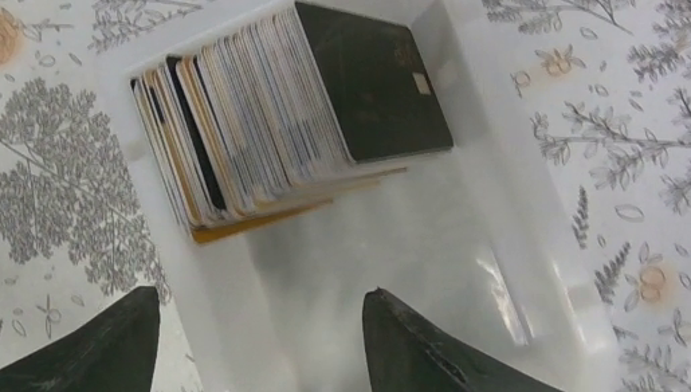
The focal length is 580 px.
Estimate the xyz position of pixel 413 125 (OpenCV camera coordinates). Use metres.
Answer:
(0.024, -0.025, 0.218)

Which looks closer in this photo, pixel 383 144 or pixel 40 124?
pixel 383 144

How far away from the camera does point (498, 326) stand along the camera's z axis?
0.820 ft

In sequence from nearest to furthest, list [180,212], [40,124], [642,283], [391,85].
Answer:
[180,212] → [391,85] → [642,283] → [40,124]

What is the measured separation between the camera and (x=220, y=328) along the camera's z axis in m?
0.181

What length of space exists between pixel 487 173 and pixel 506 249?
32 mm

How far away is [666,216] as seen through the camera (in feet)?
0.813

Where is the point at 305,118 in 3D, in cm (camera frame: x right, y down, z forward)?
(-1.3, -2.3, 17.9)

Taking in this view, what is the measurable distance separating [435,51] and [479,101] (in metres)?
0.075

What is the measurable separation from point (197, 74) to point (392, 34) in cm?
8.4

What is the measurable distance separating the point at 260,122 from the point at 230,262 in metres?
0.098

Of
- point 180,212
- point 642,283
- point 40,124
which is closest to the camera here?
point 180,212

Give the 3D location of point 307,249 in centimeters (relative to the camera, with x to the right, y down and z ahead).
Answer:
(-1.7, 2.4, 25.6)

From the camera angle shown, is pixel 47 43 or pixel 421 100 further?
pixel 47 43

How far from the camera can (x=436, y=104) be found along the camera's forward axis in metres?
0.244

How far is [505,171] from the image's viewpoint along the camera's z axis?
0.177m

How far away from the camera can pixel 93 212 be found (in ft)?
0.866

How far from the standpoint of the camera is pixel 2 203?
0.877 feet

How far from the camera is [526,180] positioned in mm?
175

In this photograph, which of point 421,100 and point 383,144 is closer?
point 383,144

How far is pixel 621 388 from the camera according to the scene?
24.6 centimetres

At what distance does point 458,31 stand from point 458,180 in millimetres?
87

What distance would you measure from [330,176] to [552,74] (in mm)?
122
